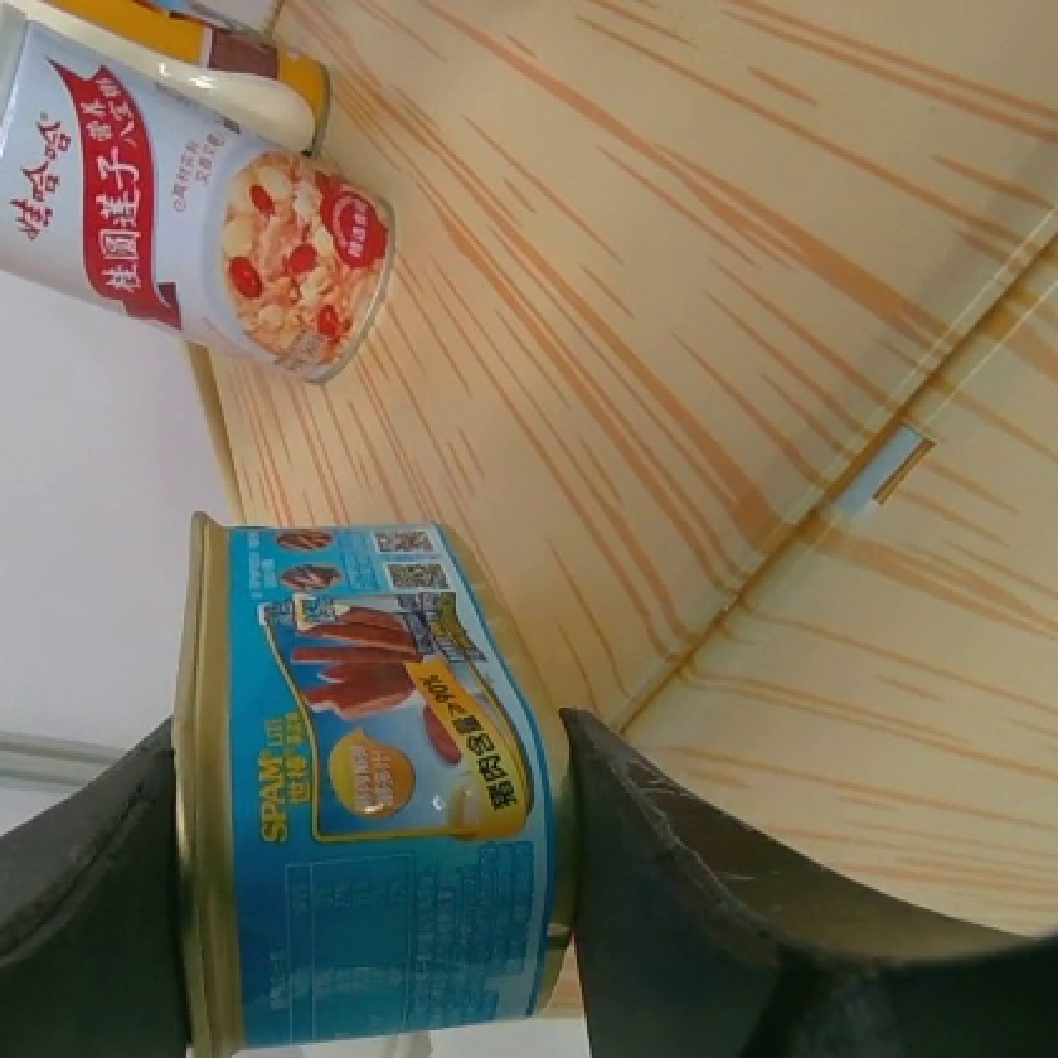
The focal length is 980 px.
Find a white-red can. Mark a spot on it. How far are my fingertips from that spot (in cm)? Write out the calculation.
Where the fingertips would meet: pixel (388, 729), depth ≈ 14.9 cm
White-red can: pixel (89, 182), depth ≈ 25.6 cm
Ahead = object depth - fingertip depth = 25.6 - 14.9 = 10.7 cm
Right of the fingertips ≈ -8.0 cm
Down from the fingertips ≈ -13.0 cm
Straight-line distance = sqrt(ahead^2 + right^2 + down^2) = sqrt(10.7^2 + (-8.0)^2 + (-13.0)^2) = 18.6 cm
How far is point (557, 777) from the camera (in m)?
0.126
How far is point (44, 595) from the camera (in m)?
0.721
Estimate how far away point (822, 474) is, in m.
0.141
